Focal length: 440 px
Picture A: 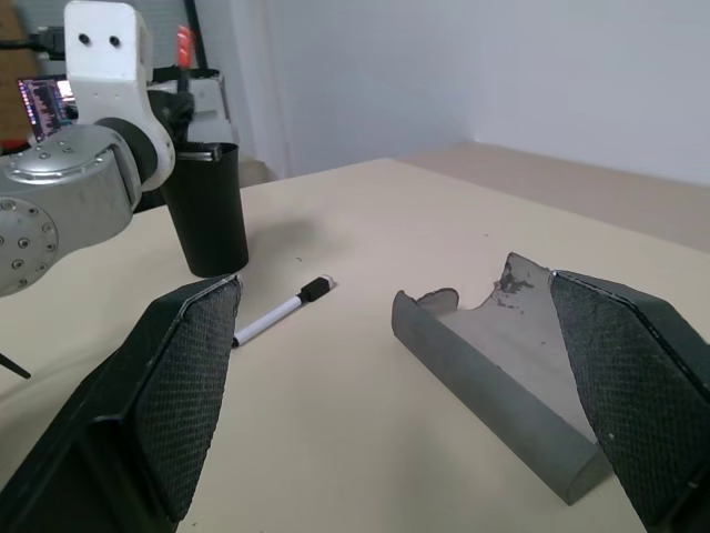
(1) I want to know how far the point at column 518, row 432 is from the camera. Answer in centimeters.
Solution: 21 centimetres.
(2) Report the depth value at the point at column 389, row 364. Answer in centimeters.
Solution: 29 centimetres.
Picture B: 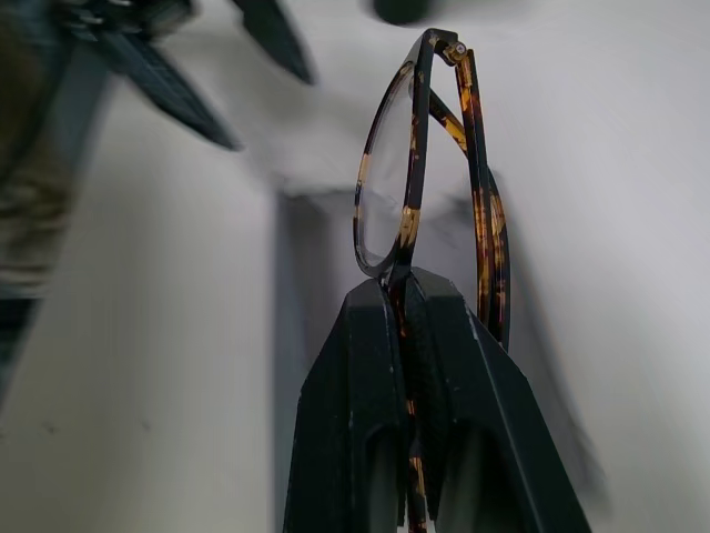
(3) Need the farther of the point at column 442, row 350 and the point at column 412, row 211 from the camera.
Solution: The point at column 412, row 211.
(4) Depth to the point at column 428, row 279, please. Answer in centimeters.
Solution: 8 centimetres.
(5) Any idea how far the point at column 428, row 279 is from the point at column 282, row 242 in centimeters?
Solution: 15 centimetres.
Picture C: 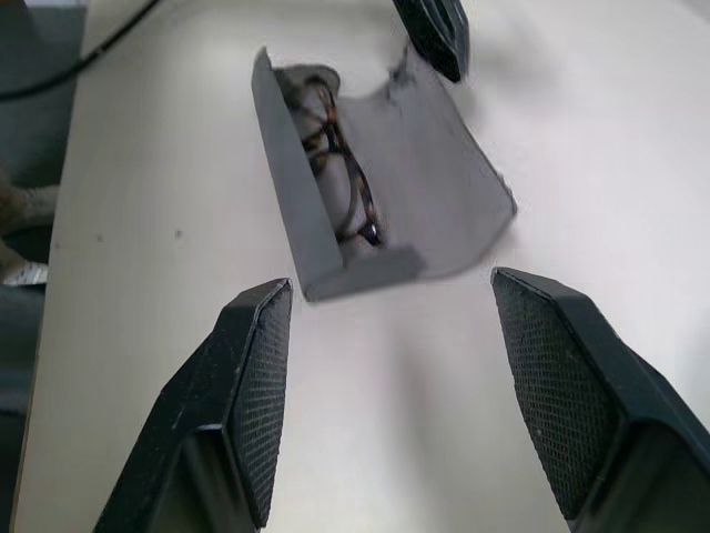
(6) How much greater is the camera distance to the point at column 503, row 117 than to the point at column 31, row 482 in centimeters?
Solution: 15 centimetres.
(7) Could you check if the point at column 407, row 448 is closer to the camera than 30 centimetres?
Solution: Yes.
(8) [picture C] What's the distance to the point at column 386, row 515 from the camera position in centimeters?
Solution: 16 centimetres.
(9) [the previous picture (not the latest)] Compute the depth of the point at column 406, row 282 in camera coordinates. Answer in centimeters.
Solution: 9 centimetres.
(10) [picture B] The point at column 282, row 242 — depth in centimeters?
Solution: 23 centimetres.
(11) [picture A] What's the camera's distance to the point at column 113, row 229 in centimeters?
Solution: 26 centimetres.
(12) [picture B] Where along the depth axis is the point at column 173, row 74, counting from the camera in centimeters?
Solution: 20 centimetres.
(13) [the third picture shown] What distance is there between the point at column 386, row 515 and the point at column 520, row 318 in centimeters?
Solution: 11 centimetres.
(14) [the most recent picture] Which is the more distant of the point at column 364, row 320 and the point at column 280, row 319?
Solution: The point at column 364, row 320.
